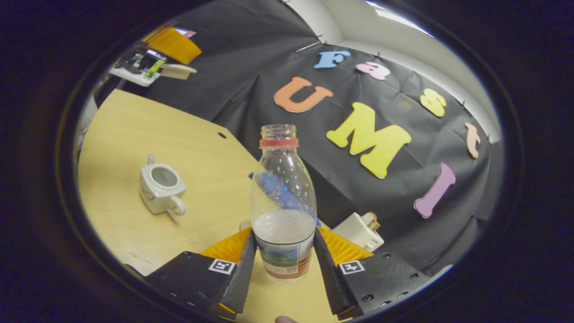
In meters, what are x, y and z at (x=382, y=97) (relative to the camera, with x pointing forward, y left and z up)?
(0.651, -0.581, 0.474)

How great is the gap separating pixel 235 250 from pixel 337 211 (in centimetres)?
63.4

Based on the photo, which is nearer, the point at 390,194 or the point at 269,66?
the point at 390,194

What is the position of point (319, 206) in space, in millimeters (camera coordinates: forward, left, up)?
(670, -156, -227)

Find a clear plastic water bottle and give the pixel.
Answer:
(283, 204)

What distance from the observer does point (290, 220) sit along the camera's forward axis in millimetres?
104

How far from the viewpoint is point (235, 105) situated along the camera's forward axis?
1037 mm

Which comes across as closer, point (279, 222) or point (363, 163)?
point (279, 222)

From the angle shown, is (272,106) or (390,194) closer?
(390,194)

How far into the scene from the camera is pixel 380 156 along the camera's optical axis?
58.7 cm

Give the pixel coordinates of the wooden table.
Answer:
(135,134)

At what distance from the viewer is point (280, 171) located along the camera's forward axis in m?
0.106

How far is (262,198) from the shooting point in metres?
0.106

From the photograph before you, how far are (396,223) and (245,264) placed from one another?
726 mm

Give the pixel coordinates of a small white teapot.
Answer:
(160, 188)

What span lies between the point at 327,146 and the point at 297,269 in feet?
2.139

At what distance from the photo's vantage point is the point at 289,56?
1019 mm

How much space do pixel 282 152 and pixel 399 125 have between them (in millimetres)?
804

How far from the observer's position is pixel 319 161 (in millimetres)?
690

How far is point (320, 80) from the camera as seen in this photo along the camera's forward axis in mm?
857
